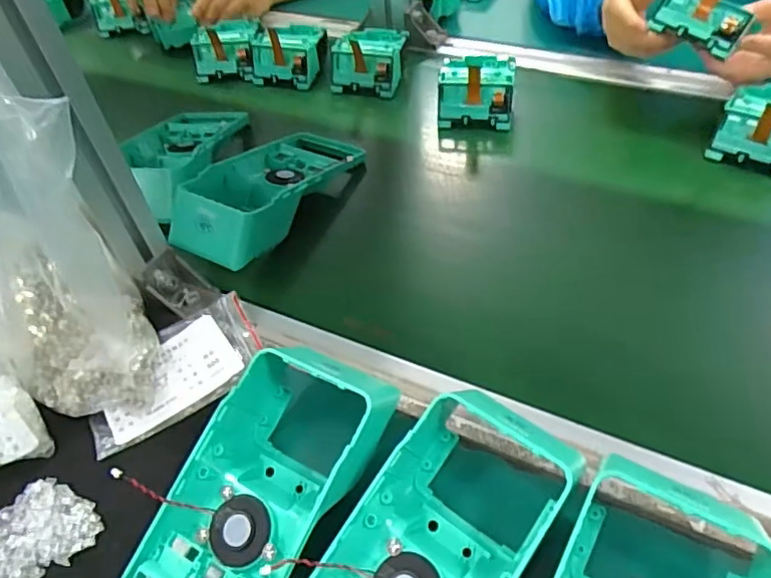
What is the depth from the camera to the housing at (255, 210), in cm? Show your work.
Edge pixels: (178, 247), (340, 141)
Actual span across the line of sight ≈ 17.2 cm
Span in the image = √((340 - 178)² + (247 - 141)²) = 194 px
Focal length ≈ 580 px
Depth = focal length · actual span / span in the image = 580 · 17.2 / 194 = 51.4 cm
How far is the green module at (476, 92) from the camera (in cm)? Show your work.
Edge pixels: (437, 92), (514, 92)
Actual span across the line of sight ≈ 7.9 cm
Span in the image = 514 - 437 = 77 px
Depth = focal length · actual span / span in the image = 580 · 7.9 / 77 = 59.5 cm
